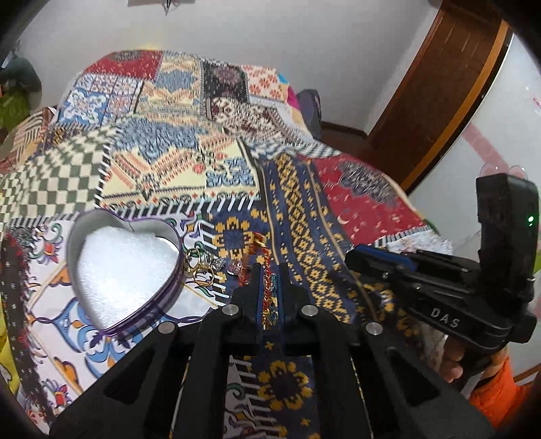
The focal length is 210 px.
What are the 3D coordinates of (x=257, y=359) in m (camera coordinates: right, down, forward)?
(-0.010, 0.104, 0.126)

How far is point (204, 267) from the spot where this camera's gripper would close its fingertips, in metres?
0.070

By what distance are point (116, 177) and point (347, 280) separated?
0.841ft

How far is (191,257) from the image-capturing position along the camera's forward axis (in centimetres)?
17.0

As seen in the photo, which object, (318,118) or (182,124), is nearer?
(182,124)

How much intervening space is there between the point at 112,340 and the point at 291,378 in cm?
13.5

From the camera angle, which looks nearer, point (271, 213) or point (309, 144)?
point (271, 213)

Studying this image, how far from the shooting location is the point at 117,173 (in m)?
0.167

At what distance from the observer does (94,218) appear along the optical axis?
0.122 metres

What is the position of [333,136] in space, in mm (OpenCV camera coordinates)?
(563, -733, 1729)

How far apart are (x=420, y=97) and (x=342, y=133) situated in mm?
886

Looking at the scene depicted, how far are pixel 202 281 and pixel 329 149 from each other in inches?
14.34

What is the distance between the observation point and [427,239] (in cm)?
21.6

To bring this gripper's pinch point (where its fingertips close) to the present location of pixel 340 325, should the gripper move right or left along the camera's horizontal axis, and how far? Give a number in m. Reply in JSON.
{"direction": "right", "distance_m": 0.027}

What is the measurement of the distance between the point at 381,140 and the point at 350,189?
1.898 metres

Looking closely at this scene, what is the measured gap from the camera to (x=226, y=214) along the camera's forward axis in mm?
192

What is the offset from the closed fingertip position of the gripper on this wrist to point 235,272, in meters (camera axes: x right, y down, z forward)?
(-0.032, 0.014, 0.048)

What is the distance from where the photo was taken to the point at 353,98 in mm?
1558

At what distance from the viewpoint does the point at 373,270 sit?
13.1 cm

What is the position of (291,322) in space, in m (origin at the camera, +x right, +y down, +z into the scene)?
(0.008, 0.042, 0.075)

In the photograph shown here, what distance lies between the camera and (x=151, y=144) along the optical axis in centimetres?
19.2

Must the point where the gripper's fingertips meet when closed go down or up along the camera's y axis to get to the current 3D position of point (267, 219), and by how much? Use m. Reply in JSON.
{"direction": "up", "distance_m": 0.033}

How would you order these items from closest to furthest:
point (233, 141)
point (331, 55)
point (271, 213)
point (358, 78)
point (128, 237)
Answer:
point (128, 237), point (271, 213), point (233, 141), point (331, 55), point (358, 78)

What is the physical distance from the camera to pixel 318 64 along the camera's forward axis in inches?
47.50

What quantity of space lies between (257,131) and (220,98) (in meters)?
0.149

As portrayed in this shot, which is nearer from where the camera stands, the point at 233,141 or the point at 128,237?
the point at 128,237

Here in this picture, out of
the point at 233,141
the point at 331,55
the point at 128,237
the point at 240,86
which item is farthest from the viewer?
the point at 331,55
